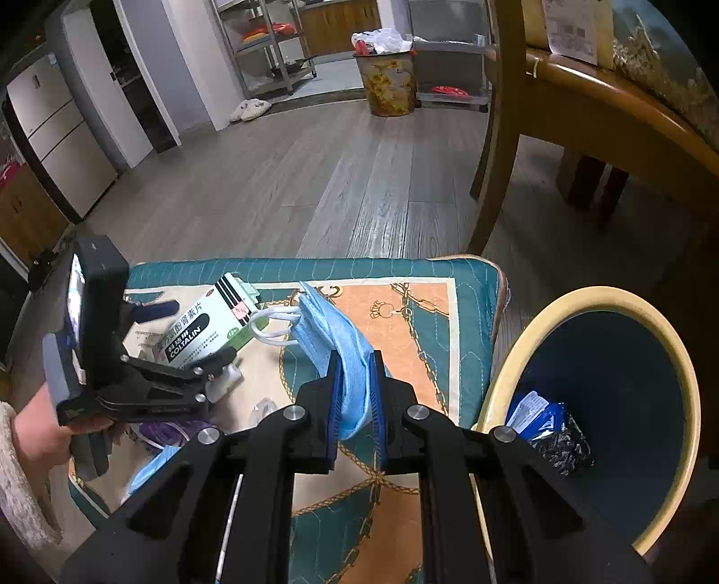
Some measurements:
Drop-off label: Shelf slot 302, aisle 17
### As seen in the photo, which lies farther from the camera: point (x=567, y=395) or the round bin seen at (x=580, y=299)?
Point (x=567, y=395)

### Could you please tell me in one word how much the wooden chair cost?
Unknown

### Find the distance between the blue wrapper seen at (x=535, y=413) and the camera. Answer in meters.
0.269m

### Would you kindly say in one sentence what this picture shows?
It shows a gripper lifting a blue face mask from a patterned padded surface beside an open bin in a home.

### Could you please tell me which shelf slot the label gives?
The label gives shelf slot 302.

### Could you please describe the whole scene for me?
A black gripper is holding a blue face mask above a teal, cream and orange patterned surface, where a small box and other items lie. A hand holds another black gripper device on the left, and an open round bin stands on the right. Behind them are a grey wood-look floor, a wooden chair and some metal shelving.

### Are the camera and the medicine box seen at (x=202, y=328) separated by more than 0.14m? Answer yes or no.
Yes

